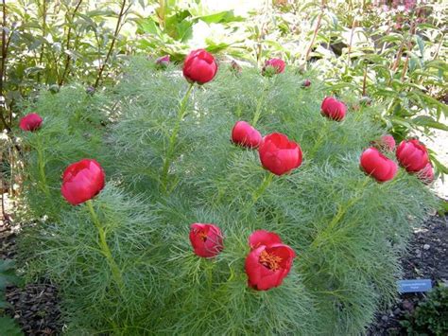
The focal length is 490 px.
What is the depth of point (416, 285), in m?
2.064
